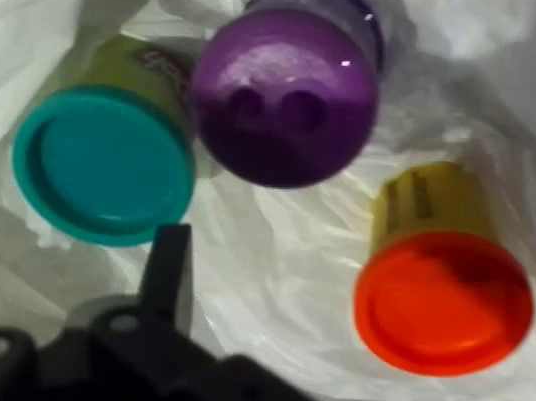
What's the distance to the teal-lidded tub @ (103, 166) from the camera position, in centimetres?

Looks like 20.5 centimetres.

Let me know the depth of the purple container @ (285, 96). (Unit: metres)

0.171 metres, roughly.

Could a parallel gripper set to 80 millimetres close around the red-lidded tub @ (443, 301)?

yes

